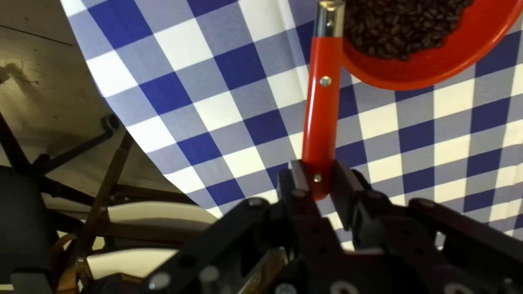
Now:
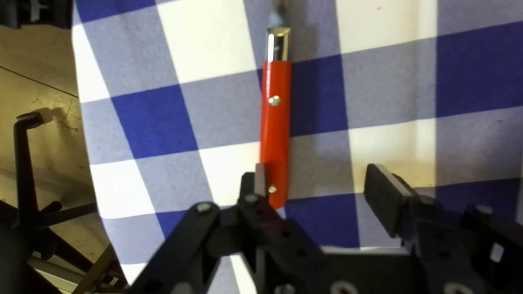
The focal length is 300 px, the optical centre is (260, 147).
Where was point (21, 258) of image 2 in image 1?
[36, 196]
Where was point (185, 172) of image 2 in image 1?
[148, 53]
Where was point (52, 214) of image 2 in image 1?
[45, 164]
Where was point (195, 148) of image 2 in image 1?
[150, 34]
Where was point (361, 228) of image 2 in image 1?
[265, 66]
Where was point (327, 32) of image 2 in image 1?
out of view
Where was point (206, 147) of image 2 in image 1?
[157, 32]
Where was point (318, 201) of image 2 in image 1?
[235, 54]
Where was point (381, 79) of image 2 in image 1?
out of view
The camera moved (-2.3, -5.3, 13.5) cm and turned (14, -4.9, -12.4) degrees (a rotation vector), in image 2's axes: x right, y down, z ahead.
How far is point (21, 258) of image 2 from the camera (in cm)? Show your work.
In image 1: (36, 196)
Lens distortion: small
Corrected for the turn = (36, 196) rotated by (-14, 4.9, 12.4) degrees = (51, 222)
Shift in y = 222 − 258 = -36 px
Pixels from centre = 222 − 147 = 75 px
Depth = (focal length × move down − pixels from centre × move ahead) ÷ shift = (300 × (-5.3) − 75 × 13.5) ÷ (-36) = (-1590 − 1012.5) ÷ (-36) = -2602.5 ÷ (-36) = 72.3 cm
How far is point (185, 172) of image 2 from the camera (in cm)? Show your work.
In image 1: (148, 53)
Lens distortion: small
Corrected for the turn = (148, 53) rotated by (-14, 4.9, 12.4) degrees = (195, 113)
Shift in y = 113 − 172 = -59 px
Pixels from centre = 113 − 147 = -34 px
Depth = (focal length × move down − pixels from centre × move ahead) ÷ shift = (300 × (-5.3) − (-34) × 13.5) ÷ (-59) = (-1590 − (-459)) ÷ (-59) = -1131 ÷ (-59) = 19.2 cm
